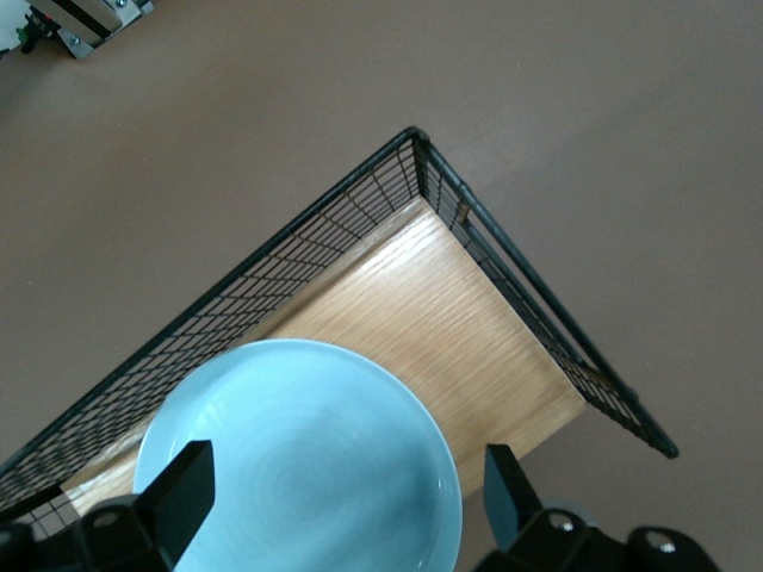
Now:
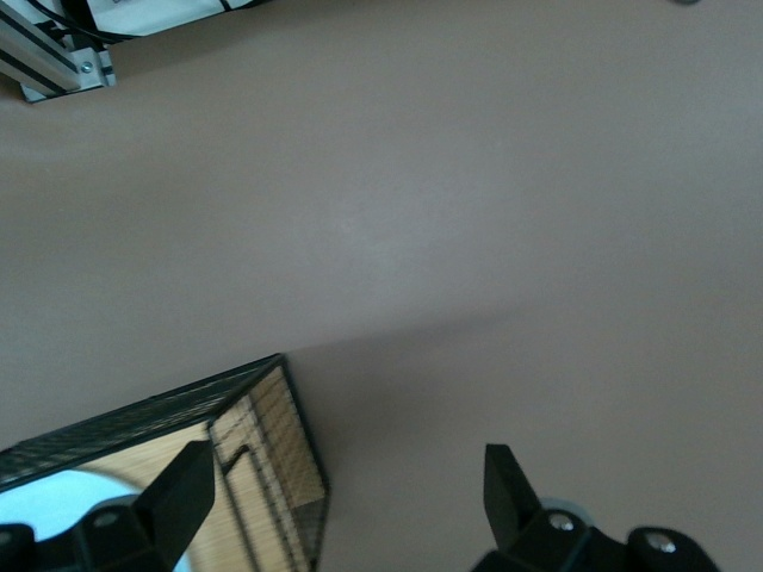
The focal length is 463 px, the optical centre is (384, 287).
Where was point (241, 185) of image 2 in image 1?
[315, 59]
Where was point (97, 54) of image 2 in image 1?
out of view
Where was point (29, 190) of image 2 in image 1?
[107, 149]
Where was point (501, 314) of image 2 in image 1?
[664, 88]
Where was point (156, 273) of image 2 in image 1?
[258, 186]
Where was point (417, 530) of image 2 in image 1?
[652, 380]
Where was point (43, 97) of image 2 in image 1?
[91, 48]
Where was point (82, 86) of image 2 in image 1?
[124, 21]
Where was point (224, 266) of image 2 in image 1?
[326, 152]
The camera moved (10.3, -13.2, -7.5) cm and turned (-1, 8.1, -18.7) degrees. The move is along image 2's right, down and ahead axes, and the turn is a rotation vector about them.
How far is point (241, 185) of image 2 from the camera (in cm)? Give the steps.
In image 1: (315, 59)
Lens distortion: small
Without the rotation = (315, 59) rotated by (1, -8.1, 18.7) degrees = (328, 23)
Parallax in y = 23 - 185 = -162 px
Pixels from centre = 23 - 287 = -264 px
Depth = (focal length × move down - pixels from centre × move ahead) / parallax = (463 × (-13.2) - (-264) × (-7.5)) / (-162) = (-6111.6 - 1980) / (-162) = -8091.6 / (-162) = 49.9 cm
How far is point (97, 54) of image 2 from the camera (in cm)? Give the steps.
In image 1: out of view, so can't triangulate
Depth by eye ≈ 48.2 cm
